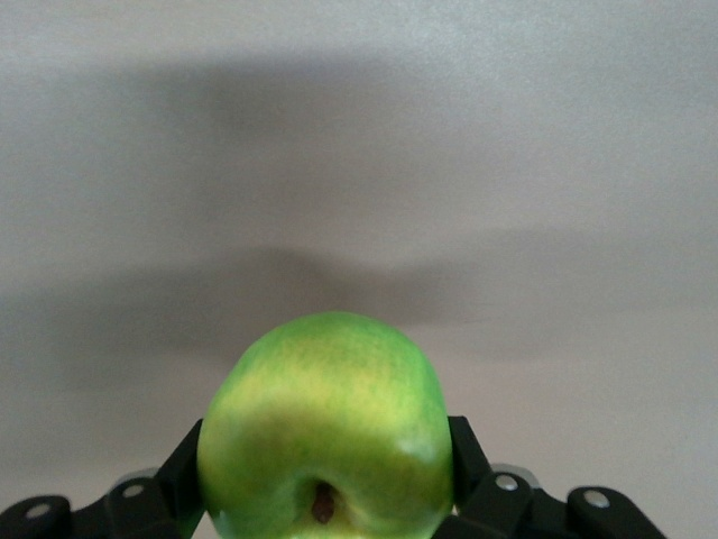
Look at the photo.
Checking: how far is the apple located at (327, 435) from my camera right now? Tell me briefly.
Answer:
About 108 mm from the camera.
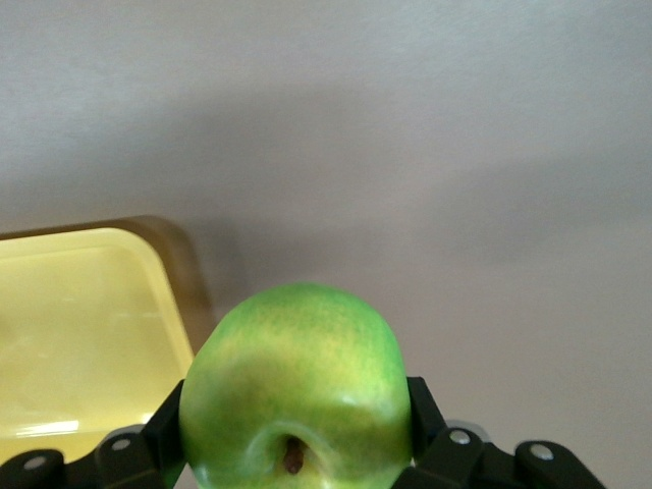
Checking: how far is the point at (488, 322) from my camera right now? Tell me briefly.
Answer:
About 360 mm from the camera.
